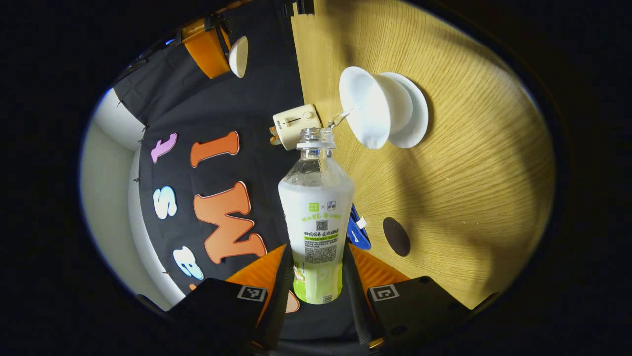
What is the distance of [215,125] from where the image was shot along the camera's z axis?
1.778ft

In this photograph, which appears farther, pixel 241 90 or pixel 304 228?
pixel 241 90

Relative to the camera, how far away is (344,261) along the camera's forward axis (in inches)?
4.33

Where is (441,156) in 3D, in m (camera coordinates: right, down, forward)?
(0.109, -0.023, 0.102)

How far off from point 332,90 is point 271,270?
1.184 ft

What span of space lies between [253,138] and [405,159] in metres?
0.56

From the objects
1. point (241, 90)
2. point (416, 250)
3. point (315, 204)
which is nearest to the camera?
point (315, 204)

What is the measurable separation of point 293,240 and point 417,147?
15.0 cm

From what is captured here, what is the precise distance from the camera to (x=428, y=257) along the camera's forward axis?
0.16m

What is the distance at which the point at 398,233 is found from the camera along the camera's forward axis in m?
0.25

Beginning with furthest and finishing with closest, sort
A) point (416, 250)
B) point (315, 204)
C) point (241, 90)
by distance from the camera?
1. point (241, 90)
2. point (416, 250)
3. point (315, 204)

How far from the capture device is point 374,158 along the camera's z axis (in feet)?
0.80

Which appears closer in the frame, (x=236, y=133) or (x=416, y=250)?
(x=416, y=250)

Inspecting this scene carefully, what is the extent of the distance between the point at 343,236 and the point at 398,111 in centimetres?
11.0

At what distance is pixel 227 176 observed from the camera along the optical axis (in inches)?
23.07

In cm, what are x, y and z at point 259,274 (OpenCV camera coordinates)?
(-3.8, 7.2, 8.5)

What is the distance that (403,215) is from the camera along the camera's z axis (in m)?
0.21

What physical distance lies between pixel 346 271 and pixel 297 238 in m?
0.05

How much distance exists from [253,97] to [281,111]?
142 mm

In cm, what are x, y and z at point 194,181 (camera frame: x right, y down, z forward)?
(-56.1, 0.6, 57.6)

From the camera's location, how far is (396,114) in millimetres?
88

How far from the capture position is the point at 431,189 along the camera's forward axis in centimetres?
13.0

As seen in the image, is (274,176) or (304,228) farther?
(274,176)
